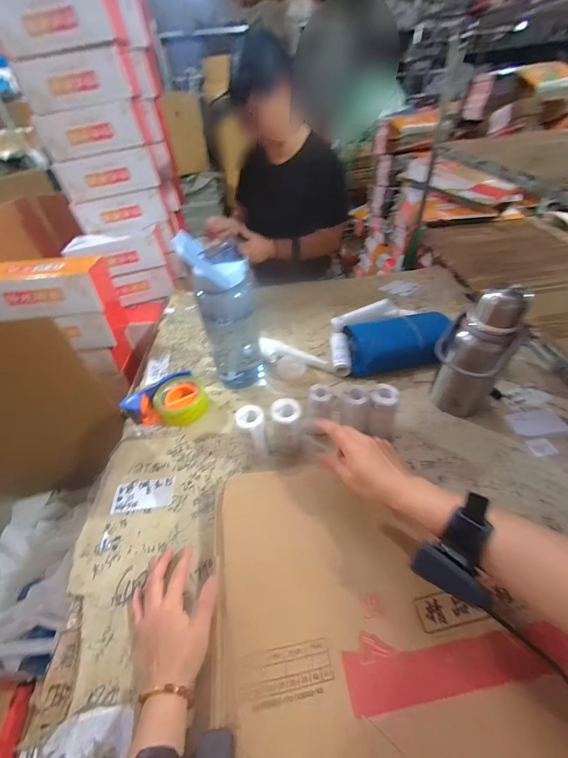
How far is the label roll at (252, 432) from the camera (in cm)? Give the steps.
Endpoints: (248, 404), (256, 458)
Real size ≈ 9.4 cm
Size in the image = √((256 - 248)² + (458 - 404)²) = 55 px
Focal length ≈ 300 px
Distance from the camera = focal length · real size / size in the image = 300 · 9.4 / 55 = 51.3 cm
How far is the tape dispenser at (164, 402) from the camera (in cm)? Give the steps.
Endpoints: (126, 416), (201, 383)
Real size ≈ 16.4 cm
Size in the image = √((201 - 126)² + (416 - 383)²) = 82 px
Distance from the camera = focal length · real size / size in the image = 300 · 16.4 / 82 = 60.0 cm
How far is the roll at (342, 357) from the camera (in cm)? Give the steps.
Endpoints: (337, 331), (344, 376)
Real size ≈ 10.5 cm
Size in the image = √((344 - 337)² + (376 - 331)²) = 46 px
Distance from the camera = focal length · real size / size in the image = 300 · 10.5 / 46 = 68.5 cm
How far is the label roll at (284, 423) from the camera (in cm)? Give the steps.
Endpoints: (285, 397), (285, 457)
Real size ≈ 10.2 cm
Size in the image = 457 - 397 = 60 px
Distance from the camera = focal length · real size / size in the image = 300 · 10.2 / 60 = 51.0 cm
